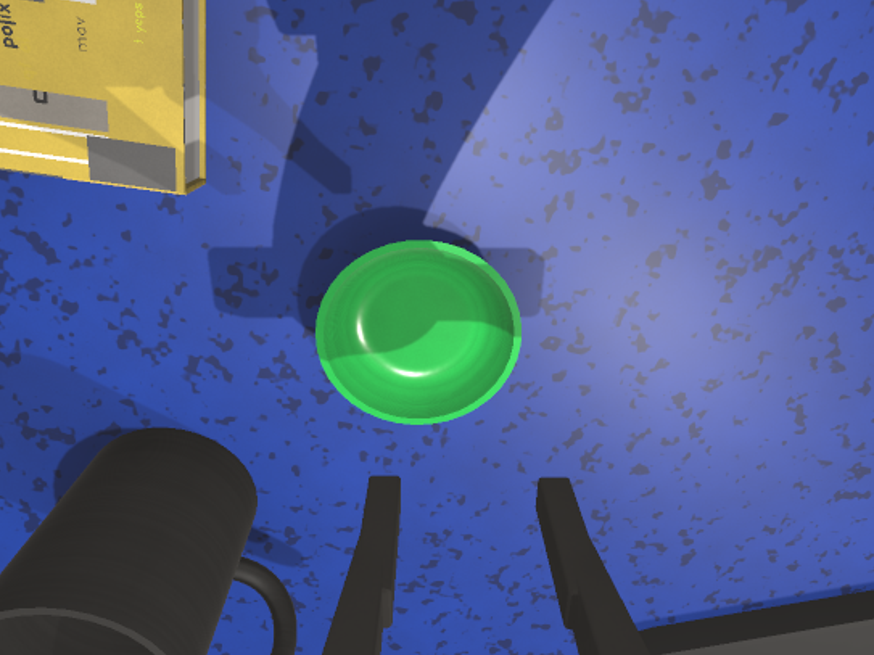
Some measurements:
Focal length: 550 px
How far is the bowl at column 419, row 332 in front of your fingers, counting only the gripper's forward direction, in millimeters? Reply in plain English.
Looking down the gripper's axis, the fingertips are behind the bowl at column 419, row 332 by 104mm.

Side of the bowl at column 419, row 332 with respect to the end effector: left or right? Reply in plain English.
Horizontally, the bowl at column 419, row 332 is offset from the gripper to the left.

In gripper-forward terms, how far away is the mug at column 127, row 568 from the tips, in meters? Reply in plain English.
The approach-axis offset between the TCP and the mug at column 127, row 568 is 0.035m.

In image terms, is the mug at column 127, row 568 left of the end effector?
yes

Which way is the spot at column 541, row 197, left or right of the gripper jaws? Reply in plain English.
Relative to the gripper, the spot at column 541, row 197 is on the right.

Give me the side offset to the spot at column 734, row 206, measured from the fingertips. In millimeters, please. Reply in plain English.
The lateral offset of the spot at column 734, row 206 from the gripper fingertips is 113mm to the right.

